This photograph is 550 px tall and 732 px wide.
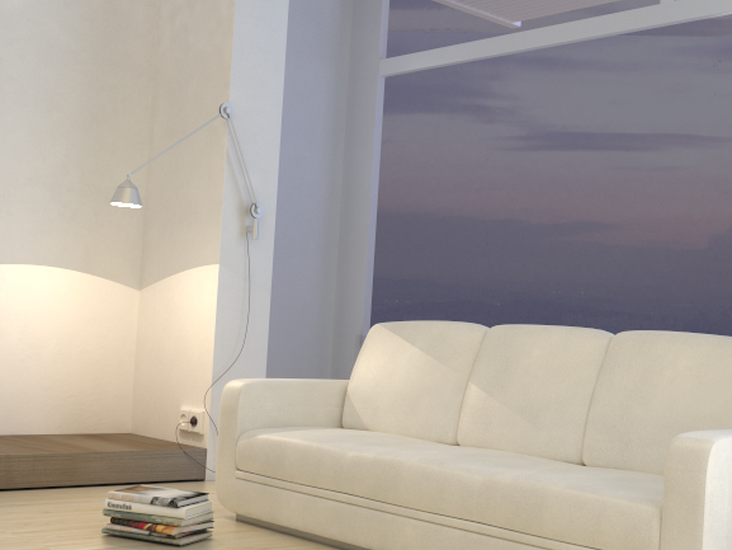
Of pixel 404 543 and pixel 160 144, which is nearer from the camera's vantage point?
pixel 404 543

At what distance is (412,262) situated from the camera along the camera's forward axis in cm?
1190

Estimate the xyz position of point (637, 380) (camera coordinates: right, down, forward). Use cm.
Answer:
(93, 36, 393)

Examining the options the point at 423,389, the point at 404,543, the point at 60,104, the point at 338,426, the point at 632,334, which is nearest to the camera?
the point at 404,543

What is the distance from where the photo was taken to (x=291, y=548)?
4010 millimetres

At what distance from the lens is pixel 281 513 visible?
427 centimetres

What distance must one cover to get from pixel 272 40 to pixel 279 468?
251 centimetres

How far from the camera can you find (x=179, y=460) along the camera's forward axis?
5444 mm

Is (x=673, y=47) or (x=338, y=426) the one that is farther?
(x=673, y=47)

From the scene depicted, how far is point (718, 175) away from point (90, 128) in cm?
764

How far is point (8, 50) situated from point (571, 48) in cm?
752

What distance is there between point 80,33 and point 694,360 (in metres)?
3.63

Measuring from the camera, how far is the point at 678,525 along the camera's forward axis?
310cm

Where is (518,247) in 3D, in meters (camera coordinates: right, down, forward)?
(1.57, -0.29, 11.81)

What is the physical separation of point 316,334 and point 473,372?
4238 millimetres

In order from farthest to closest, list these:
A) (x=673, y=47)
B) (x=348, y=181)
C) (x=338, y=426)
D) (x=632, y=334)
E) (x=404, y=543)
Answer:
(x=673, y=47) > (x=348, y=181) > (x=338, y=426) > (x=632, y=334) > (x=404, y=543)

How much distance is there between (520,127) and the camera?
1188 centimetres

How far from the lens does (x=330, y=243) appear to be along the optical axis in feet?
28.6

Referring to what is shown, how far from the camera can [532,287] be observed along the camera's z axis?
464 inches

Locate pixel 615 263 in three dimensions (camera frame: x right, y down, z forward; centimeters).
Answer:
(254, -11, 1171)

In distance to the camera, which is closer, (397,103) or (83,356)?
(83,356)

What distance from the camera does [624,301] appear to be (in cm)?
1168

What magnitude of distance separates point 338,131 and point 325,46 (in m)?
0.65
